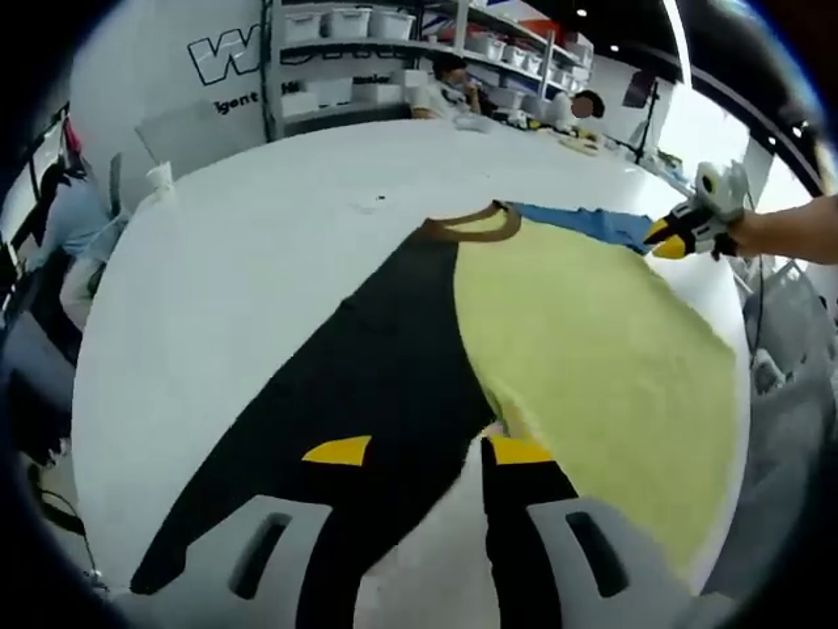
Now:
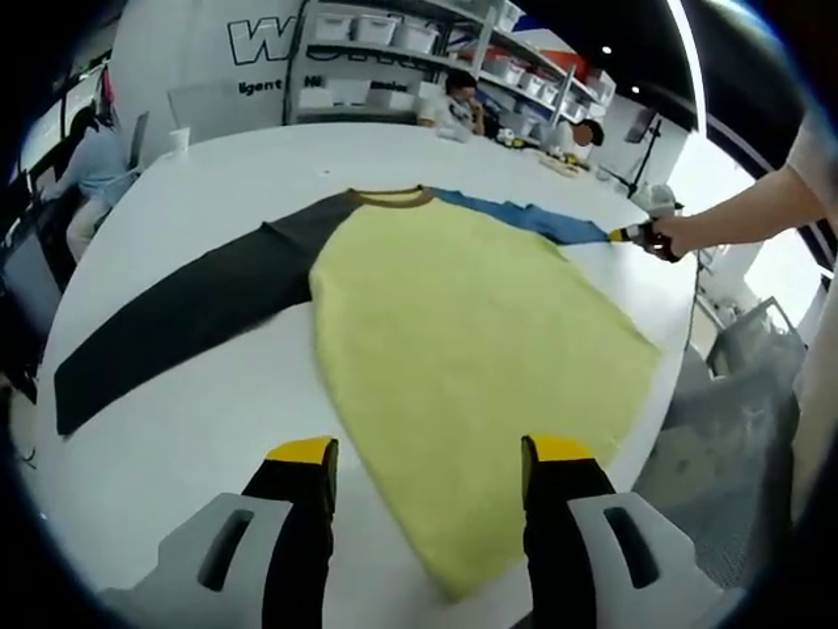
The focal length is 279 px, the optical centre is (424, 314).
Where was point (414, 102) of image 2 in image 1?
[403, 93]
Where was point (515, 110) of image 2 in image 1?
[500, 85]
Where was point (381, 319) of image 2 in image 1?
[576, 424]
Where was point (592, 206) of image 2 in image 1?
[628, 188]
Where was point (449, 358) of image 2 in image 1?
[637, 442]
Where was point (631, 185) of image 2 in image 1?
[638, 150]
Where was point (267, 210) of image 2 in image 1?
[332, 270]
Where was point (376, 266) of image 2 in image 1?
[535, 347]
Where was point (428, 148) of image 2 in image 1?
[460, 145]
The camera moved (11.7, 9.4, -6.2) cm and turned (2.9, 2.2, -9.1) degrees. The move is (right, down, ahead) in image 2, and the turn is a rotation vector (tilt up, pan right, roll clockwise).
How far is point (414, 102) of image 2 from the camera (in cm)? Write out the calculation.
In image 1: (403, 93)
Lens distortion: too large to triangulate
Depth ≈ 188.9 cm
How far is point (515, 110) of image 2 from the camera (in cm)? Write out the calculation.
In image 1: (500, 85)
Lens distortion: too large to triangulate
Depth ≈ 297.5 cm
